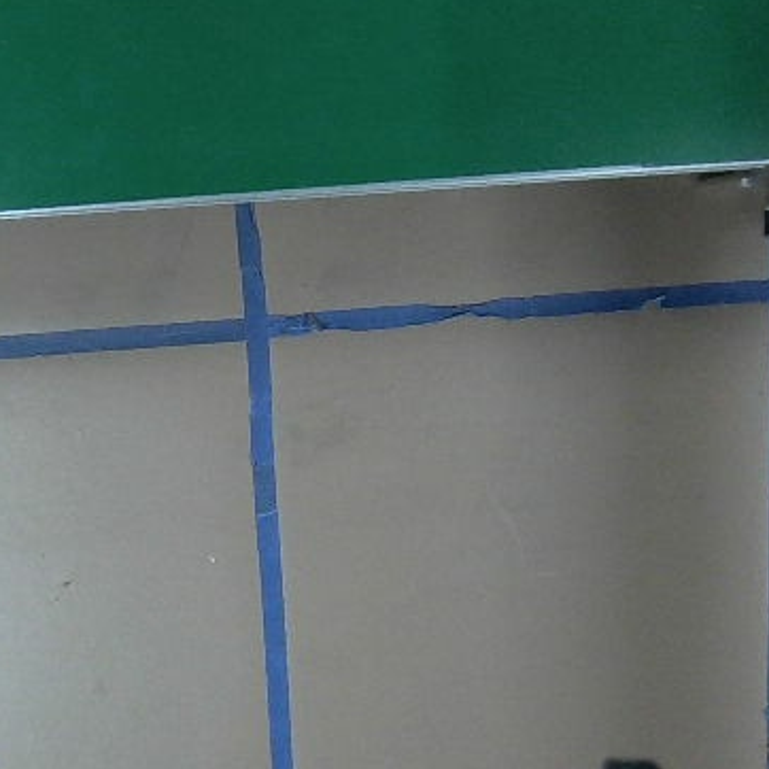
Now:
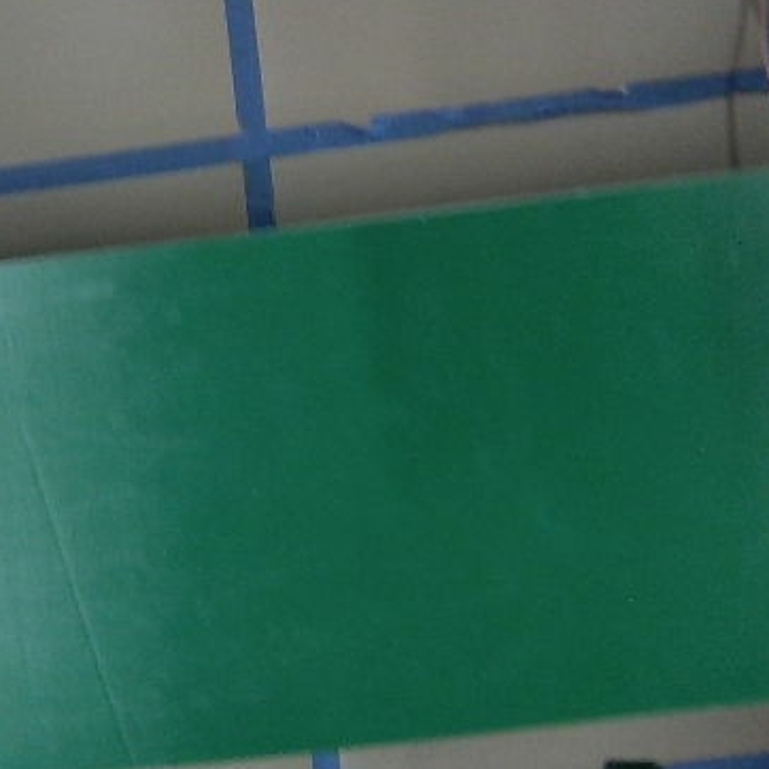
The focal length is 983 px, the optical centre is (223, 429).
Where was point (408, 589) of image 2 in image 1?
[326, 61]
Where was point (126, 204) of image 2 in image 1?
out of view
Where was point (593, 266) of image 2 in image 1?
out of view
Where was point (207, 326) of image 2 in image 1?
out of view
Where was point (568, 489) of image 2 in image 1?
out of view
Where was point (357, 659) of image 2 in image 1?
[284, 117]
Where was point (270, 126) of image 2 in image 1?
out of view
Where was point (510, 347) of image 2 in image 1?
out of view
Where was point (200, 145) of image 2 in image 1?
out of view
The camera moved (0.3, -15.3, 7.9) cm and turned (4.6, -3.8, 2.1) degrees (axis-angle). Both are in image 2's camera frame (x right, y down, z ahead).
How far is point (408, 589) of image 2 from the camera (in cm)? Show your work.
In image 1: (326, 61)
Lens distortion: small
With the camera's turn undone = (326, 61) rotated by (-4.6, 3.8, -2.1) degrees = (377, 141)
Disparity in y = 141 - 589 = -448 px
Pixels from centre = 141 - 429 = -288 px
Depth = (focal length · move down - pixels from centre · move ahead) / disparity = (983 · (-15.3) - (-288) · 7.9) / (-448) = (-15039.9 - (-2275.2)) / (-448) = -12764.7 / (-448) = 28.5 cm
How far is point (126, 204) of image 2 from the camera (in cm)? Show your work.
In image 1: out of view, so can't triangulate
Depth by eye ≈ 35.3 cm
